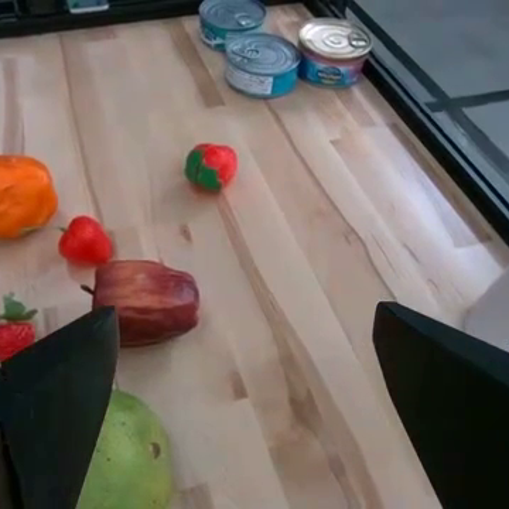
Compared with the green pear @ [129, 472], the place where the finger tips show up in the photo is higher.
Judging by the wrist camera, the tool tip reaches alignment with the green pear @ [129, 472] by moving down.
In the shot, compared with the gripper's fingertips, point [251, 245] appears higher.
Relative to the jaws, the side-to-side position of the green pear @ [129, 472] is 54 mm to the left.
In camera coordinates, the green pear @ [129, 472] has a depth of 233 mm.
